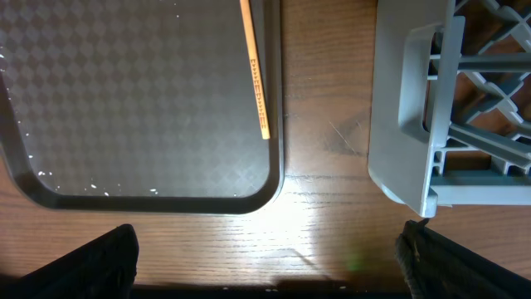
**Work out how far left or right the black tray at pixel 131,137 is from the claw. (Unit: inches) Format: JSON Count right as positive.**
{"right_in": -5.4}

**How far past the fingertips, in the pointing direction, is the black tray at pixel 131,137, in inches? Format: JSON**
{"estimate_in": 7.2}

